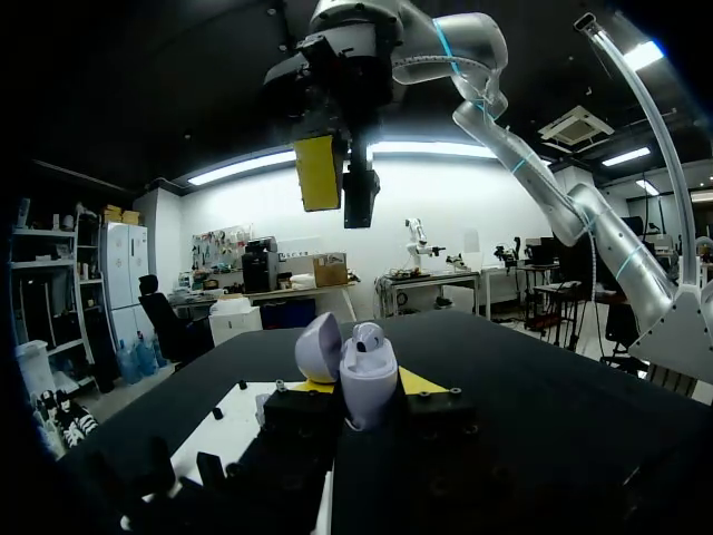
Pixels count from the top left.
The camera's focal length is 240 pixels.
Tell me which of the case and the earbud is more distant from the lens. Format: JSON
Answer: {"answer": "earbud"}
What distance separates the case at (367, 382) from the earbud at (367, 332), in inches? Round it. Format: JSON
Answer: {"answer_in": 1}
